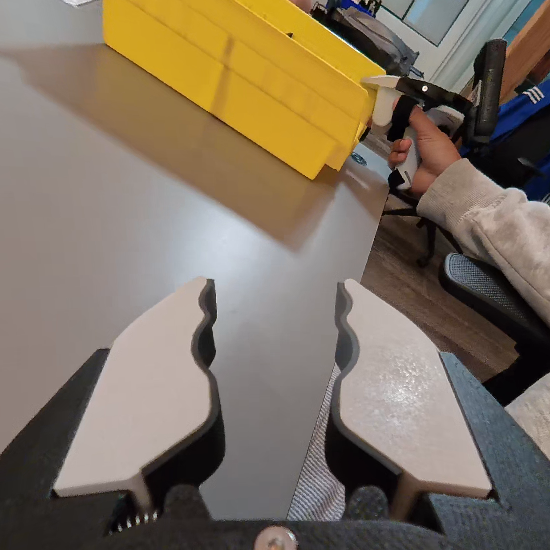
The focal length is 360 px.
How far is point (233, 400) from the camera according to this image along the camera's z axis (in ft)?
0.598

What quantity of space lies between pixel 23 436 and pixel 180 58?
40.3 centimetres

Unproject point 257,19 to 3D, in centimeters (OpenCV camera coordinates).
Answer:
(-1.4, -22.1, 33.6)

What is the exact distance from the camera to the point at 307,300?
267 mm

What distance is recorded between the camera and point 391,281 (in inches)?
73.57

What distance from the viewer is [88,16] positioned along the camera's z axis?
1.447 feet

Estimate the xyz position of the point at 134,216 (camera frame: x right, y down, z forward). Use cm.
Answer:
(-9.3, -3.7, 24.6)

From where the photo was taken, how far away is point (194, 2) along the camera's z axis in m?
0.347

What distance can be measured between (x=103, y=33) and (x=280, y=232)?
29.2 centimetres

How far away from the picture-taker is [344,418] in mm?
71

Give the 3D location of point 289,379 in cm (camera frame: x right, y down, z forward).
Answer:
(0.9, 6.3, 20.8)

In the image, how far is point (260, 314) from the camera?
0.235 m

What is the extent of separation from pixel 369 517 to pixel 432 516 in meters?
0.011

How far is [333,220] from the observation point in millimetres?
377

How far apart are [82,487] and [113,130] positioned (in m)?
0.306

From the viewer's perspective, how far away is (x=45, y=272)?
0.617ft
